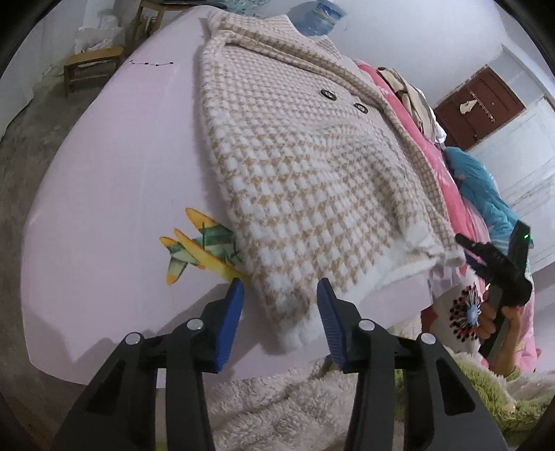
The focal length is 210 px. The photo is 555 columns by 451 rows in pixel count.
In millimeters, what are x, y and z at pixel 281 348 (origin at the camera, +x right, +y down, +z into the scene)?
(2, 73, 123)

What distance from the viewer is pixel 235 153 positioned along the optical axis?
13.5cm

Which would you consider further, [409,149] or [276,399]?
[409,149]

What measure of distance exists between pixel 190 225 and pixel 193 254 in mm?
17

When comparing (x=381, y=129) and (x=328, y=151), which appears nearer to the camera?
(x=328, y=151)

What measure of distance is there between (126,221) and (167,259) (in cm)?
3.4

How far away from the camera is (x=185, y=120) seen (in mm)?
143

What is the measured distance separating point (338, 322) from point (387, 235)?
0.401ft

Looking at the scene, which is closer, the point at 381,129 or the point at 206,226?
the point at 206,226

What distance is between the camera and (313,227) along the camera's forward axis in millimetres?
142

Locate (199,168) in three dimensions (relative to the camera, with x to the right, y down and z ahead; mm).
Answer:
(-53, -45, 135)

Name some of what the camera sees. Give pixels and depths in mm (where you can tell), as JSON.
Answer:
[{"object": "fluffy cream rug", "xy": [284, 409], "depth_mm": 111}, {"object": "lilac bed sheet", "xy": [111, 194], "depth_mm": 100}, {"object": "teal cloth", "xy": [486, 194]}, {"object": "water bottle", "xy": [322, 17]}]

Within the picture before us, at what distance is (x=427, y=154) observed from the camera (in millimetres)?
437

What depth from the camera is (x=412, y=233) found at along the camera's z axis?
0.172 meters

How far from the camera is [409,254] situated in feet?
0.706

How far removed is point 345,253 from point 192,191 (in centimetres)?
11.3

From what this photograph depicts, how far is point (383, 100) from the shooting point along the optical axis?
1.211ft

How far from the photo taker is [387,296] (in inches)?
7.25
